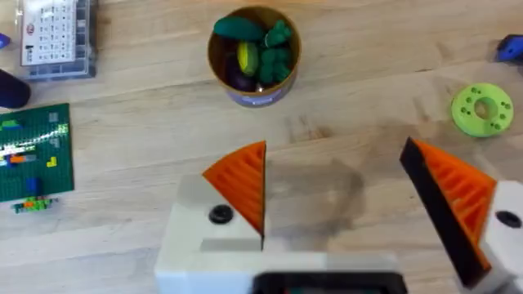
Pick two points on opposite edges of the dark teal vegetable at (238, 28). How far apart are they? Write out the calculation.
True size ≈ 3.0 cm
Endpoints: (237, 39), (241, 17)
Size in the image = √((241 - 237)² + (39 - 17)²) = 22 px
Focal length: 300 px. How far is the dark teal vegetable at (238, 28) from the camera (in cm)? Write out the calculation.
Distance = focal length · true size / size in the image = 300 · 3.0 / 22 = 40.9 cm
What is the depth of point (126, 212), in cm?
42.4
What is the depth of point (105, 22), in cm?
49.5
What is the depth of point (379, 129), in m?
0.422
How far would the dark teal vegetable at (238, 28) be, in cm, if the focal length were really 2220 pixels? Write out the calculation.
Distance = focal length · true size / size in the image = 2220 · 3.0 / 22 = 302.7 cm
